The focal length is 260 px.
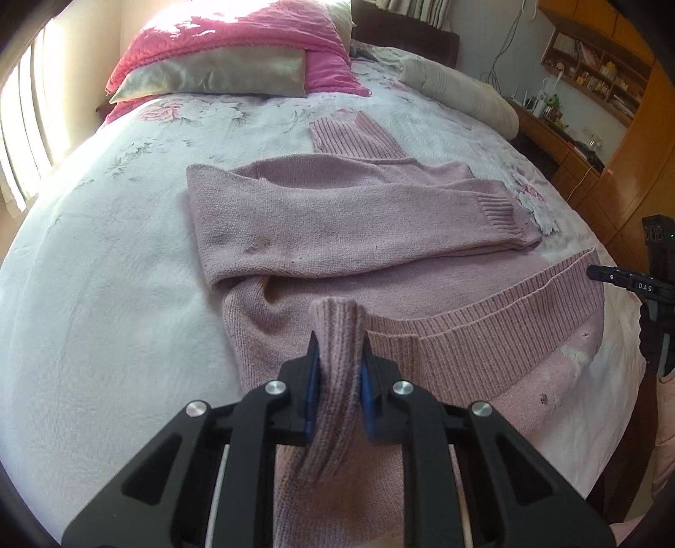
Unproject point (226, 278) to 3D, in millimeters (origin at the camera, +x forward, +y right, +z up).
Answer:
(192, -89, -1)

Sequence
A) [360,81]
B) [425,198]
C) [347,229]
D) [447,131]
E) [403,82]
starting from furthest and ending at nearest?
[403,82] → [360,81] → [447,131] → [425,198] → [347,229]

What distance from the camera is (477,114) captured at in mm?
879

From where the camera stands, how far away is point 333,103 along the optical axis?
457mm

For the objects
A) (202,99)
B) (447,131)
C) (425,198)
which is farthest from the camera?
(447,131)

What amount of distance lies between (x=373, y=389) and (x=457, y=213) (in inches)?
11.95

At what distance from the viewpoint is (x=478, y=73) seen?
1451mm

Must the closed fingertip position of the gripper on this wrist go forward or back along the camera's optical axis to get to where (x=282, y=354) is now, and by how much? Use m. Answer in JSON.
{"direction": "forward", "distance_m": 0.038}

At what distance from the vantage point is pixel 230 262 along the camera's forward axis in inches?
7.38

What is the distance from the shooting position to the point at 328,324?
10.4cm

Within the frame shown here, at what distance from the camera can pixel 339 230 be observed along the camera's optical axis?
26.6 cm

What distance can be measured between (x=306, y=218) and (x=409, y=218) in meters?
0.119

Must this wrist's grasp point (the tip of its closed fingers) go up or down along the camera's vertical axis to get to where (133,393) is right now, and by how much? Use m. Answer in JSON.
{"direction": "down", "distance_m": 0.042}

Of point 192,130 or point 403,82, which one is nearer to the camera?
point 192,130

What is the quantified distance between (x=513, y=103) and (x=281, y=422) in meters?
2.688

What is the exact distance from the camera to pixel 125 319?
145mm

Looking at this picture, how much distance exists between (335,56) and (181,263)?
2.303ft

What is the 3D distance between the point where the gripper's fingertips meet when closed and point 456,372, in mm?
118

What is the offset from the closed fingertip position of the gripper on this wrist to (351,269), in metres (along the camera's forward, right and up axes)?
(0.103, 0.012, 0.041)

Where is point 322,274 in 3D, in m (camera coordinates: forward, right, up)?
(0.224, -0.014, 0.002)

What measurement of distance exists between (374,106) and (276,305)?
0.504 m

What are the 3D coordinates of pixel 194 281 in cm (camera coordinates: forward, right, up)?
(19.0, -11.9, -0.4)

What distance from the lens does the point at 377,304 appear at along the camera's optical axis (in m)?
0.224

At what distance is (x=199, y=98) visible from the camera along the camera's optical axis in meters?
0.391

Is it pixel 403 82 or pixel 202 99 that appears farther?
pixel 403 82

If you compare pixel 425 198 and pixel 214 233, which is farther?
pixel 425 198

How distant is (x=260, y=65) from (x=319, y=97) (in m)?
0.177
